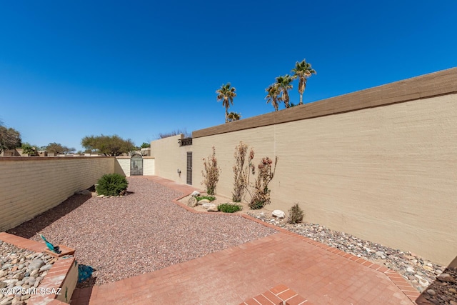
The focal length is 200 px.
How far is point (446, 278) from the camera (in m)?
3.164
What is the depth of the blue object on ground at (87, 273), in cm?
322.3
